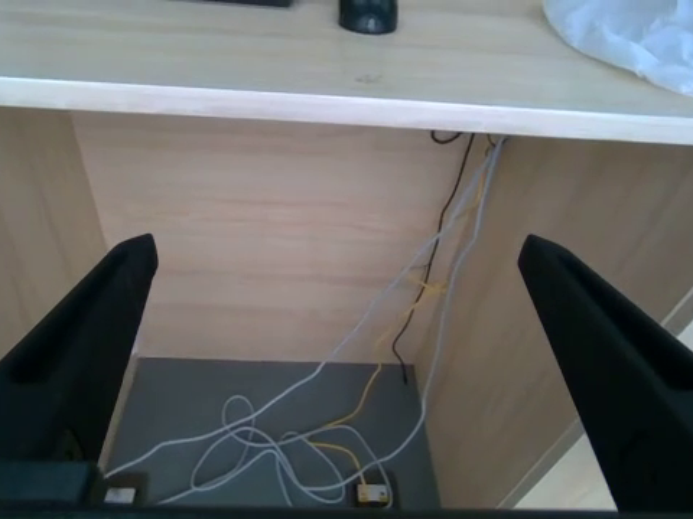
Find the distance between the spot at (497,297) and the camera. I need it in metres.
Somewhere near 0.91 metres.

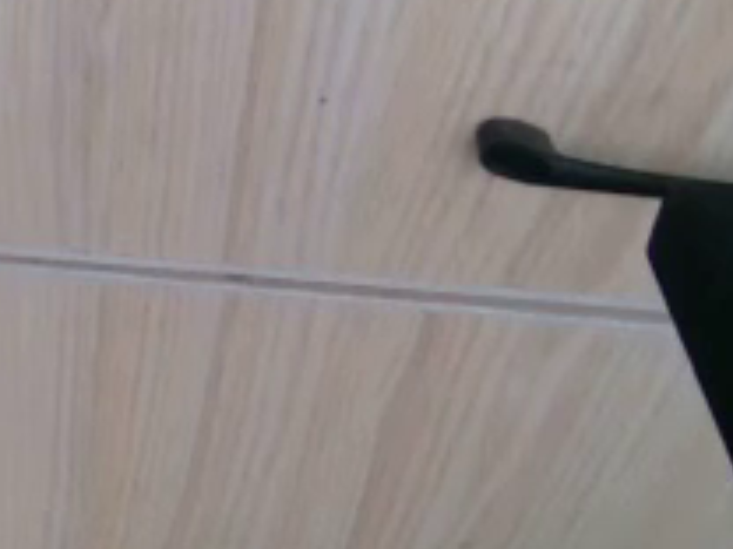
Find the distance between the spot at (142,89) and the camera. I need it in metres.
Somewhere near 0.36 metres.

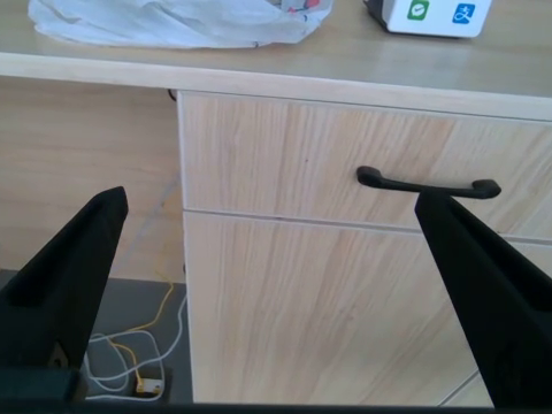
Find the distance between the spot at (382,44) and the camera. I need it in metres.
Somewhere near 0.36 metres.

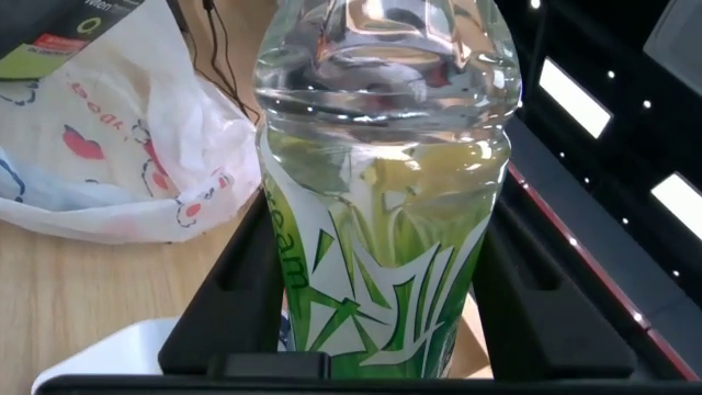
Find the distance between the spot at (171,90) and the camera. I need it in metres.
Somewhere near 0.33 metres.

